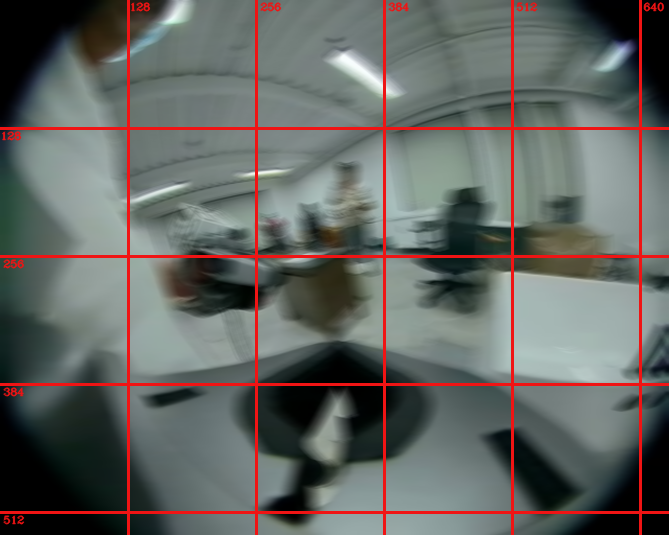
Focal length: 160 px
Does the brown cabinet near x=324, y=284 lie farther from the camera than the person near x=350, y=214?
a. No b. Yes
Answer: a.
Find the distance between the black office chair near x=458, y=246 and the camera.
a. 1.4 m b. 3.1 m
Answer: a.
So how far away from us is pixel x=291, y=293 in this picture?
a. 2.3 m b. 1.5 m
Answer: b.
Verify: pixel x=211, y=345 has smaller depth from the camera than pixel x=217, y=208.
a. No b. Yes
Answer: b.
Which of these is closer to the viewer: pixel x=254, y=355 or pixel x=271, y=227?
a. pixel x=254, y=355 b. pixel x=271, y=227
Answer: a.
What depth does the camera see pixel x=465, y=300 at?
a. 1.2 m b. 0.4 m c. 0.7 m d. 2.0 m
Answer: a.
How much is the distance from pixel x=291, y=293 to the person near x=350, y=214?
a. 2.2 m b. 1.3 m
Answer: b.
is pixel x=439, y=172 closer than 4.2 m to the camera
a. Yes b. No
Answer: a.
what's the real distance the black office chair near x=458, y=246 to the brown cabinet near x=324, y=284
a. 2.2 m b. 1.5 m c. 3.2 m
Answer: b.
